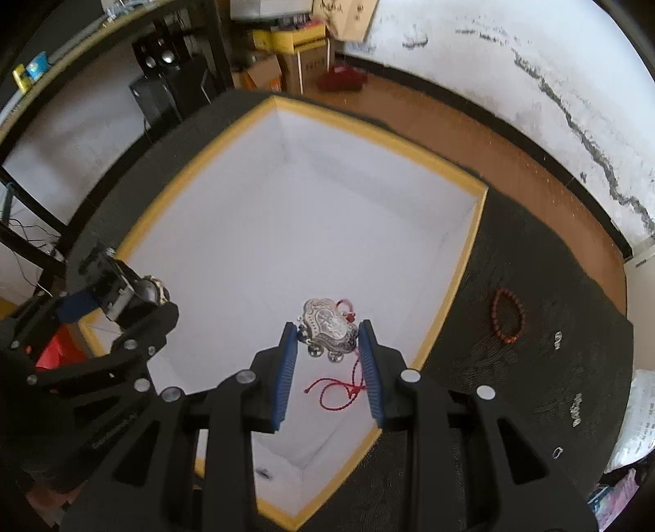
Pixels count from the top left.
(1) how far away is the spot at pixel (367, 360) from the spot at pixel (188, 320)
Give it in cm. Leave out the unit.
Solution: 23.0
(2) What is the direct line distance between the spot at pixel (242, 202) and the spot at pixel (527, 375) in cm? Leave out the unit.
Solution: 42.7
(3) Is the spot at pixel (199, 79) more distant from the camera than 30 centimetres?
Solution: yep
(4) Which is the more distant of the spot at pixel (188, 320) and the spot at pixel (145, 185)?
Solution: spot at pixel (145, 185)
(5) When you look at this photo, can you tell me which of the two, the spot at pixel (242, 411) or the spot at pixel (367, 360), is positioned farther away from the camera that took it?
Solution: spot at pixel (367, 360)
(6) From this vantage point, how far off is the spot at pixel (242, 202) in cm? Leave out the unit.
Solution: 29.1
